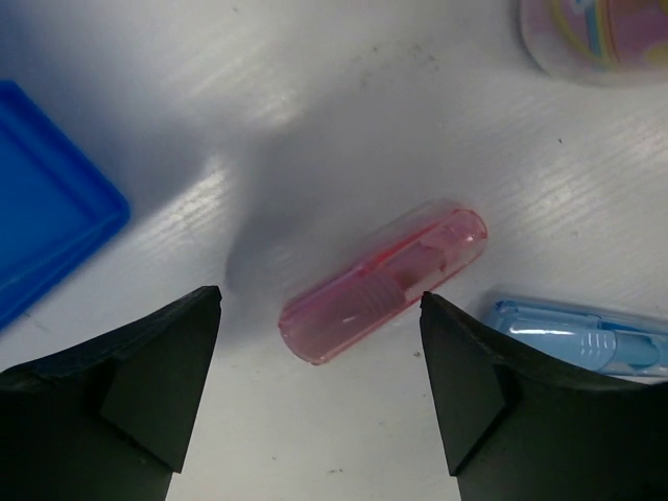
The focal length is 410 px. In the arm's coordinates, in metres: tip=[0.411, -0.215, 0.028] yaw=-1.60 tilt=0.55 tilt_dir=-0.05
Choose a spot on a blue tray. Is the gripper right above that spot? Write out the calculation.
Blue tray: at (61, 209)
Spot straight below the gripper: (317, 296)
Error right in the picture ~ -0.073 m
Error up in the picture ~ 0.038 m
Picture right, in the arm's axes = (cos(yaw), sin(yaw)) = (cos(-1.60), sin(-1.60)) = (-0.029, -1.000)
Picture up, in the arm's axes = (-sin(yaw), cos(yaw)) = (1.000, -0.029)
Move = error right * picture right + error up * picture up = -0.073 * (-0.029, -1.000) + 0.038 * (1.000, -0.029) = (0.040, 0.072) m
Goal = tip + move = (0.411, -0.215) + (0.040, 0.072) = (0.451, -0.143) m
Distance to move = sqrt(0.040**2 + 0.072**2) = 0.082 m
Lined up (within 0.02 m)? 0.082 >= 0.02, so no
